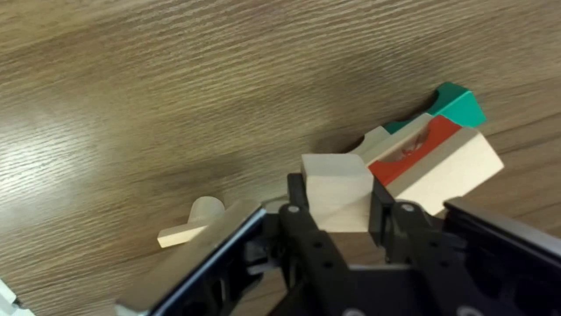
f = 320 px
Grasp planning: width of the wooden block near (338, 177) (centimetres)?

2.9cm

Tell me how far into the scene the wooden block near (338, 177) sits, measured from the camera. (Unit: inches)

5.7in

